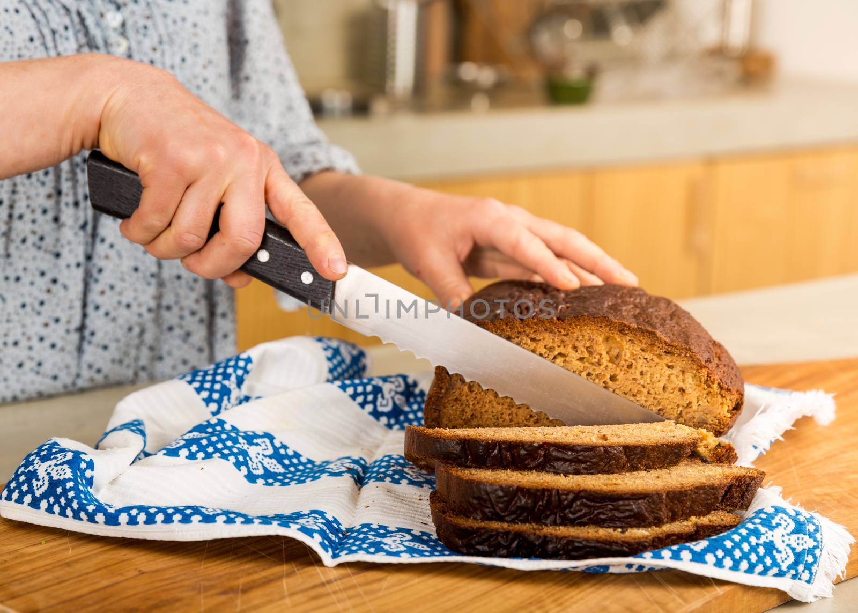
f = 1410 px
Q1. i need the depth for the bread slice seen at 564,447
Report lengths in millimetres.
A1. 646 mm.

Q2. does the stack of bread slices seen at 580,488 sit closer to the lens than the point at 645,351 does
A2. Yep.

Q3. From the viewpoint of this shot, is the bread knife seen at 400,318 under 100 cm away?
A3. Yep.

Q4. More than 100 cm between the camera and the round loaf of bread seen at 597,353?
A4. Nope.

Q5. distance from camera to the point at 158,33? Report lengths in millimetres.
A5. 811 mm.

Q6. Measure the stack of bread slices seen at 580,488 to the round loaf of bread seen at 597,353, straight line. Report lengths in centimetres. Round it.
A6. 12 cm.

